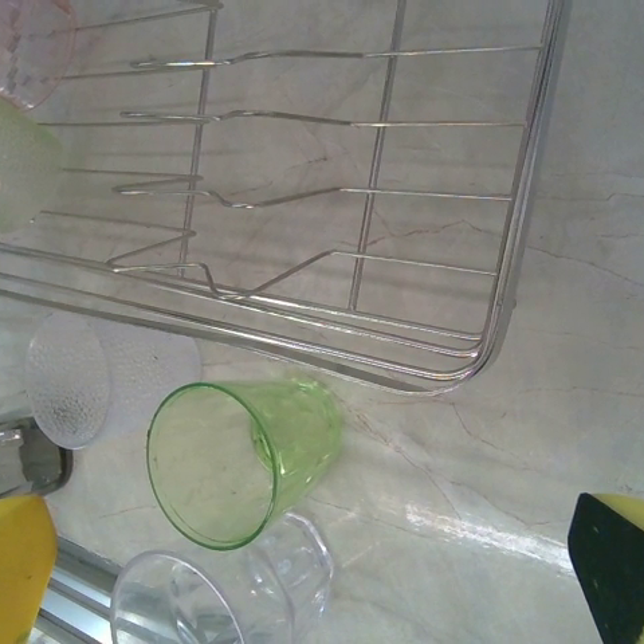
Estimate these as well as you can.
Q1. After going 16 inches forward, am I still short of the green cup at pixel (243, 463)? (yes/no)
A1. no

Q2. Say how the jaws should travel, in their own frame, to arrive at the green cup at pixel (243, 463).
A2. left by 1.4 inches, down by 5.1 inches and forward by 6.4 inches

